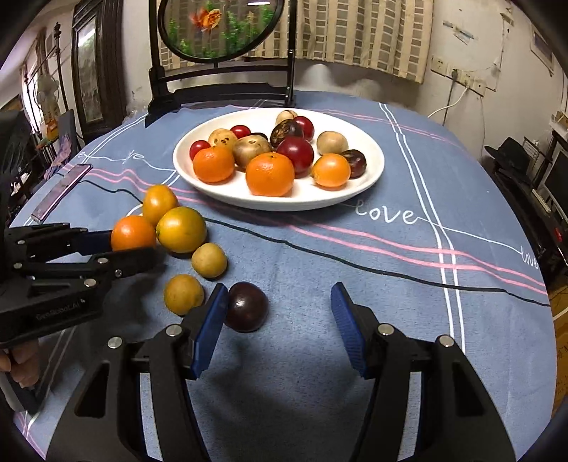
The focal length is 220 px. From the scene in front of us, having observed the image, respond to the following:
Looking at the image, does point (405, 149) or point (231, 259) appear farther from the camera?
point (405, 149)

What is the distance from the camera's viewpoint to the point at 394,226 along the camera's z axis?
185 mm

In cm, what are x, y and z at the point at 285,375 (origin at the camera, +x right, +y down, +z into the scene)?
(0.3, 8.5, 11.0)

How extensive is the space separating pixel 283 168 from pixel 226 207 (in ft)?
0.215

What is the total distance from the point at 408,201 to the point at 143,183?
320 mm

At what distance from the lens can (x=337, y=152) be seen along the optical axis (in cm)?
25.2

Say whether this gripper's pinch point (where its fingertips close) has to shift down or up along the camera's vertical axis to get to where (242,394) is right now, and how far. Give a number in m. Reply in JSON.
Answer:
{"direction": "down", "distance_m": 0.058}

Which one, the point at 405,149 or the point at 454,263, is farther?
the point at 405,149

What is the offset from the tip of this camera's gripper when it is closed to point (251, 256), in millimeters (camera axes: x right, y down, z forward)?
(-24, -18, 38)

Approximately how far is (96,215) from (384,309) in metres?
0.321

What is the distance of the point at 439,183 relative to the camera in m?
0.232

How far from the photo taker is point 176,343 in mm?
67

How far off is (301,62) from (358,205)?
0.985 meters

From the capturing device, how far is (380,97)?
32.63 inches

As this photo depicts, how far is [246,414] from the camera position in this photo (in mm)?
91

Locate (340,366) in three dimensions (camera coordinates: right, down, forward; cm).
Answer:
(3.6, 8.2, 11.1)

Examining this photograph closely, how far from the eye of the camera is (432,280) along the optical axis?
0.145 metres

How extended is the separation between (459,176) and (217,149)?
13.69 inches

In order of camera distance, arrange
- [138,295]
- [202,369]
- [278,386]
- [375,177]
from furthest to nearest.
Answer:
[375,177], [138,295], [278,386], [202,369]

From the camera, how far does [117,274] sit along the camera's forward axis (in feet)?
0.343

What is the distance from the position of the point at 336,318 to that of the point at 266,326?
0.154 ft

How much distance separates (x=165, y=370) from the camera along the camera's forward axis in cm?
5.2

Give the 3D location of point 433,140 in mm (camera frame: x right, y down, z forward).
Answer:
(300, -180, 325)

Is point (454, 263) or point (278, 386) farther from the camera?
point (454, 263)

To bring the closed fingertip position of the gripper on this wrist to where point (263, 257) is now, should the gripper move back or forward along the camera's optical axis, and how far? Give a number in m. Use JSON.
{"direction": "forward", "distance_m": 0.037}

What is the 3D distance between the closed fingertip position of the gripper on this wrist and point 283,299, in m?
0.017

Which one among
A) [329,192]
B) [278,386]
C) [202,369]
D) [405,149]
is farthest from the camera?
[405,149]
